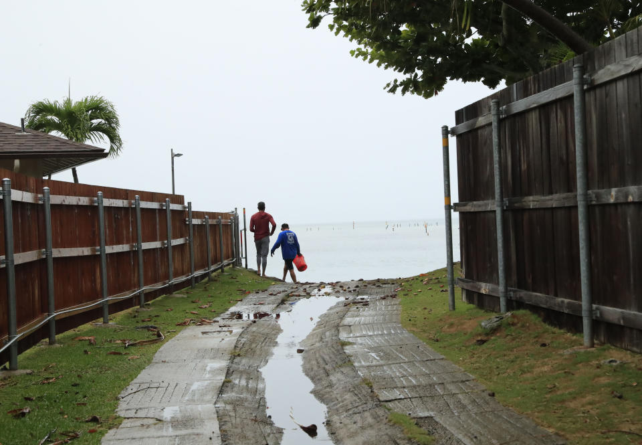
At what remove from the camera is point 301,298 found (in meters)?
13.6

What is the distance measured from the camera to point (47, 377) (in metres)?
6.23

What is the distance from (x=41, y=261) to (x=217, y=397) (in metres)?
3.86

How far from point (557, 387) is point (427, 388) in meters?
1.05

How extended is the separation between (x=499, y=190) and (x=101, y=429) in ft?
16.7

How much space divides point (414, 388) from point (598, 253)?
2.13m

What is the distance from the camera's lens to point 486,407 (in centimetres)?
484

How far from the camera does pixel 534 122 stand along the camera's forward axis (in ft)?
22.8

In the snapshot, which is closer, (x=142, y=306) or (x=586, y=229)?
(x=586, y=229)

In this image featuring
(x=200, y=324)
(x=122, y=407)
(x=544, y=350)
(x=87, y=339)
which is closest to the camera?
(x=122, y=407)

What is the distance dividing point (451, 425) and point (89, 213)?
22.9 ft

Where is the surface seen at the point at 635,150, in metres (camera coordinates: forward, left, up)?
(5.31, -2.64, 0.61)

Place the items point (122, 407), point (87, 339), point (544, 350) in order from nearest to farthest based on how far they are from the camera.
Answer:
point (122, 407), point (544, 350), point (87, 339)

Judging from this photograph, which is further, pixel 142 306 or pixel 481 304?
pixel 142 306

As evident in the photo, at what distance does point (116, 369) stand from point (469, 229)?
4.92 m

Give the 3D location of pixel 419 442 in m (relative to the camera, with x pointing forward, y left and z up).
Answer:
(4.21, -0.66, -1.46)

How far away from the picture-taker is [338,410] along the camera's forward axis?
527 centimetres

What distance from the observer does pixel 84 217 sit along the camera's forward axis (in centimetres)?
948

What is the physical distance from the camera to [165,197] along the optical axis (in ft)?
44.1

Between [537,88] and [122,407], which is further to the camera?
[537,88]

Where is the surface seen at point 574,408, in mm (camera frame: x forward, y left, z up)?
(4586, -1832, -1346)

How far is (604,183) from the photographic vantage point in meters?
5.73

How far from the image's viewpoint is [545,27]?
9.30 m
